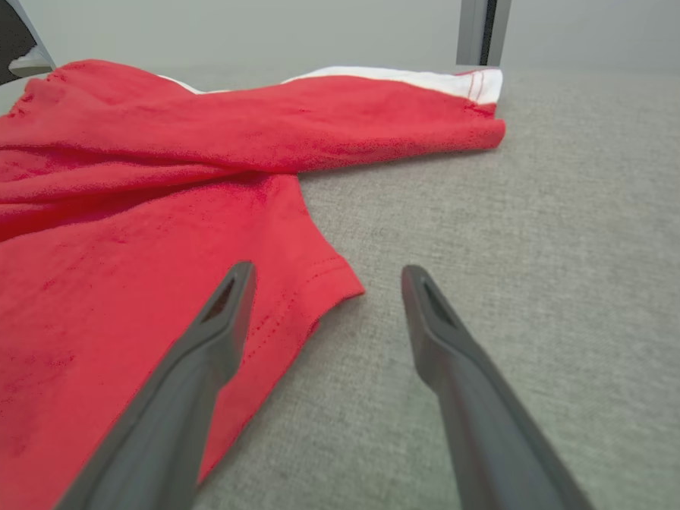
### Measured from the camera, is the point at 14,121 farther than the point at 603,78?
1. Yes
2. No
2

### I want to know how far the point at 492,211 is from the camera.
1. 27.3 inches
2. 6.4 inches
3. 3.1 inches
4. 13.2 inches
2

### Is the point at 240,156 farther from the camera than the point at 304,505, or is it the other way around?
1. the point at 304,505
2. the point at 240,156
2

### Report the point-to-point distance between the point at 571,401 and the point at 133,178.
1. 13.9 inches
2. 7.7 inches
2

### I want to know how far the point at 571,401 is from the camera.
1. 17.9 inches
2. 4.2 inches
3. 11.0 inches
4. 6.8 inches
2

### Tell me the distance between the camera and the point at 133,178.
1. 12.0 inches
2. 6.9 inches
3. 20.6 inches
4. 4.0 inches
2

